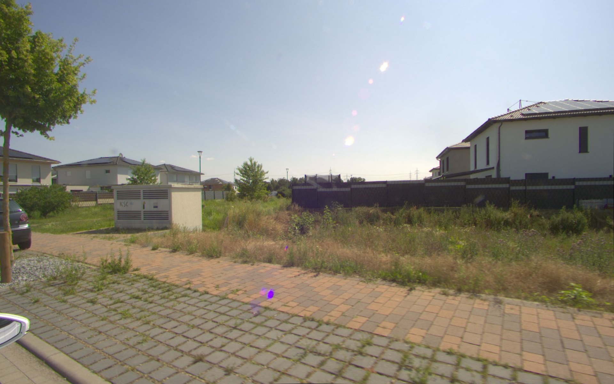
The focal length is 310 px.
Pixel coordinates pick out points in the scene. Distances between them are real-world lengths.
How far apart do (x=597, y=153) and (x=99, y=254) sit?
1130 inches

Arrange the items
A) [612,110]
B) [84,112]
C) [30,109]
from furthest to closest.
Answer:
[612,110]
[84,112]
[30,109]

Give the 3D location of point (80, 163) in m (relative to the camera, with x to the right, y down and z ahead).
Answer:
(-36.13, -5.31, 50.04)

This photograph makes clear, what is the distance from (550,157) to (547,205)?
4957 millimetres

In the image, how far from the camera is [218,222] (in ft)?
49.8

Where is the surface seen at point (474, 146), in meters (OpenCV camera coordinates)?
(15.95, -4.70, 29.98)

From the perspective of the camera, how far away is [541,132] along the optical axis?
22.5 m

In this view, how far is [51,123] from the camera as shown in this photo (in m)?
6.95

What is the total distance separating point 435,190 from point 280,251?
1684 cm

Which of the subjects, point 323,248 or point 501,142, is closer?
point 323,248

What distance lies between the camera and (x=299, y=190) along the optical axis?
938 inches

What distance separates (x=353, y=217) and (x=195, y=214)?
364 inches

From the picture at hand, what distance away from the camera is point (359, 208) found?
811 inches

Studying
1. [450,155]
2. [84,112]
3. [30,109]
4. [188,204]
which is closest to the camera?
[30,109]

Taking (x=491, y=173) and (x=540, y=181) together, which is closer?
(x=540, y=181)

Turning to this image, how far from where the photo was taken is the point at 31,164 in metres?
38.6

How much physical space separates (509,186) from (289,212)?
14.2m

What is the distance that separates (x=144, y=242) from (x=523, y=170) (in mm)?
24672

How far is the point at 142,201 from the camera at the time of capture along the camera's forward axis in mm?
12588

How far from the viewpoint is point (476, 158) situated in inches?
1164

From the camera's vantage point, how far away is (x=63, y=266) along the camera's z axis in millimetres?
6387

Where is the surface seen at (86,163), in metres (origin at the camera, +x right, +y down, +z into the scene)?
(-35.22, -5.26, 50.06)
